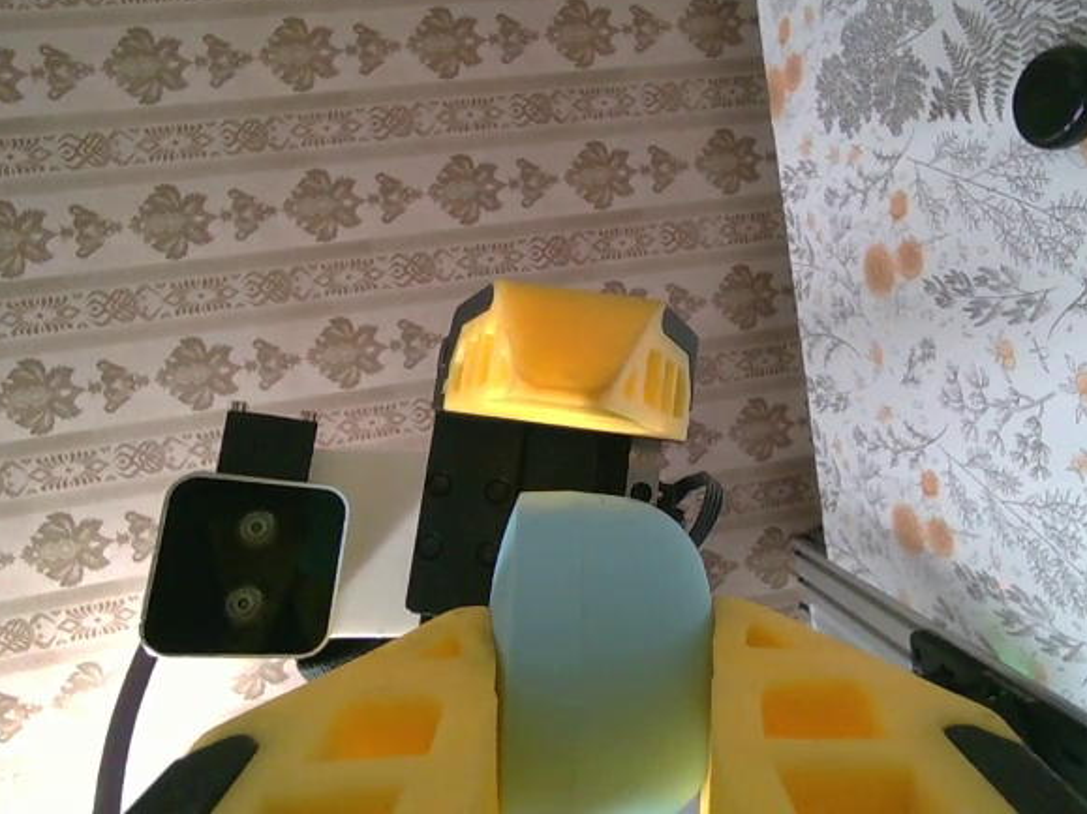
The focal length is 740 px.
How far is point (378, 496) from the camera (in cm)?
19.8
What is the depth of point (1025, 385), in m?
0.427
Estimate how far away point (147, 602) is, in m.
0.163
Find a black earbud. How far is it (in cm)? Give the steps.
Pixel: (1065, 96)
Endpoints: (1063, 44), (1063, 149)
Apparent span = 149 - 44 = 105 px
Real span ≈ 4.9 cm
Depth = focal length · real span / apparent span = 740 · 4.9 / 105 = 34.5 cm
